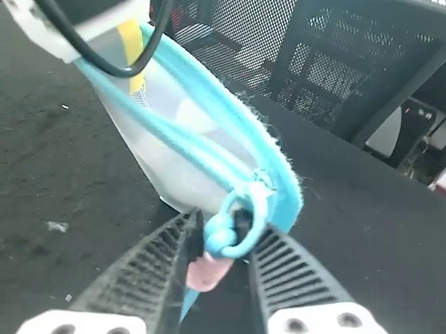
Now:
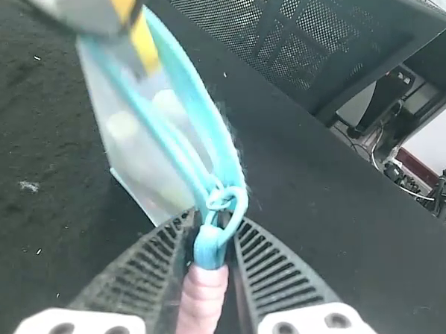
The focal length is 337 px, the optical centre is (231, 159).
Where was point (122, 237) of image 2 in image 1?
hidden
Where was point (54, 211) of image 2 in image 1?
[83, 251]
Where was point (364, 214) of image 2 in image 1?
[427, 235]
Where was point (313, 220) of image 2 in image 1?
[371, 245]
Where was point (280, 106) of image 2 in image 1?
[311, 133]
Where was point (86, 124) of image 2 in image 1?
[114, 162]
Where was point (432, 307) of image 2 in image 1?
out of view
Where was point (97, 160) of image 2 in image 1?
[127, 196]
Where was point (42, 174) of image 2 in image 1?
[70, 214]
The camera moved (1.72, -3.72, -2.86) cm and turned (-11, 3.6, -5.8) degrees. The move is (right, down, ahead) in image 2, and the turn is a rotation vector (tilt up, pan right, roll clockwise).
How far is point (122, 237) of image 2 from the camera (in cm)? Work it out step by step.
In image 1: hidden, so can't triangulate
Depth ≈ 30.4 cm
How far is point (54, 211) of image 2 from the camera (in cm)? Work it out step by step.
In image 1: (83, 251)
Lens distortion: small
Corrected for the turn = (83, 251) rotated by (11, -3.6, 5.8) degrees = (56, 170)
Disparity in y = 170 − 211 = -41 px
Pixels from centre = 170 − 159 = 11 px
Depth = (focal length × move down − pixels from centre × move ahead) / disparity = (337 × (-3.72) − 11 × (-2.86)) / (-41) = (-1253.64 − (-31.46)) / (-41) = -1222.18 / (-41) = 29.8 cm
